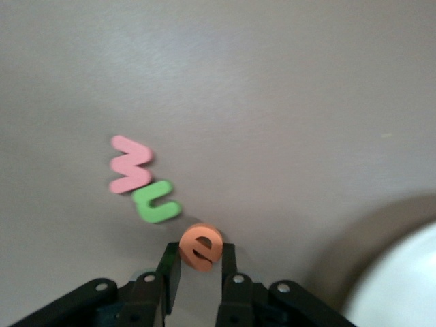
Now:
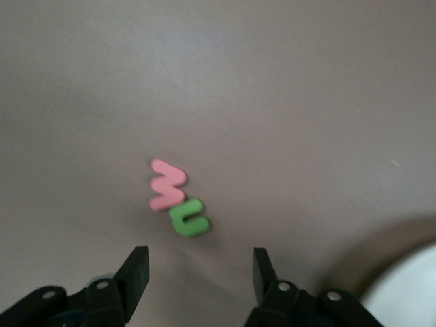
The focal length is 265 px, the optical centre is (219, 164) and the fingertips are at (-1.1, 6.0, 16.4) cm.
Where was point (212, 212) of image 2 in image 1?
[182, 195]
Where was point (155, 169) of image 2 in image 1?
[116, 147]
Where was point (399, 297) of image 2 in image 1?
[391, 289]
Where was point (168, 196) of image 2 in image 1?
[131, 177]
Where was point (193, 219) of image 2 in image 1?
[160, 203]
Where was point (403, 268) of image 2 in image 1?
[399, 253]
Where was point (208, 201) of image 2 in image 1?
[178, 183]
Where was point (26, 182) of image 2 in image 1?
out of view
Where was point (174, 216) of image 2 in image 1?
[139, 200]
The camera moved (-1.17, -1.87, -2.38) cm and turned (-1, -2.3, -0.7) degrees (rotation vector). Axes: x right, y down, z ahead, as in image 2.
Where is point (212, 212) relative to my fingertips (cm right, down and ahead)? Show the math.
Match in image 1: (182, 195)
Lens distortion: small
Without the rotation = (182, 195) rotated by (1, 2.3, 0.7) degrees = (193, 190)
Disparity in y = 190 − 212 = -22 px
Pixels from centre = 190 − 164 = 26 px
Depth = (focal length × move down − pixels from centre × move ahead) / disparity = (265 × (-1.87) − 26 × (-2.38)) / (-22) = (-495.55 − (-61.88)) / (-22) = -433.67 / (-22) = 19.7 cm
Right of the camera = (x − centre x) × depth / focal length = (212 − 219) × 19.7 / 265 = -0.5 cm
Down from the camera = (y − centre y) × depth / focal length = (212 − 164) × 19.7 / 265 = 3.6 cm
Offset = (right, down, depth) − fingertips = (-0.5, 3.6, 19.7) − (-1.1, 6.0, 16.4) = (0.6, -2.4, 3.3) cm
Between the fingers? no
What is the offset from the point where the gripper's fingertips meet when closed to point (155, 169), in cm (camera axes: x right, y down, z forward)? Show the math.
Match in image 1: (116, 147)
Lens distortion: small
Without the rotation = (116, 147) rotated by (1, 2.3, 0.7) degrees = (128, 141)
Disparity in y = 141 − 169 = -28 px
Pixels from centre = 141 − 164 = -23 px
Depth = (focal length × move down − pixels from centre × move ahead) / disparity = (265 × (-1.87) − (-23) × (-2.38)) / (-28) = (-495.55 − 54.74) / (-28) = -550.29 / (-28) = 19.7 cm
Right of the camera = (x − centre x) × depth / focal length = (155 − 219) × 19.7 / 265 = -4.8 cm
Down from the camera = (y − centre y) × depth / focal length = (169 − 164) × 19.7 / 265 = 0.4 cm
Offset = (right, down, depth) − fingertips = (-4.8, 0.4, 19.7) − (-1.1, 6.0, 16.4) = (-3.7, -5.6, 3.3) cm
Between the fingers? no
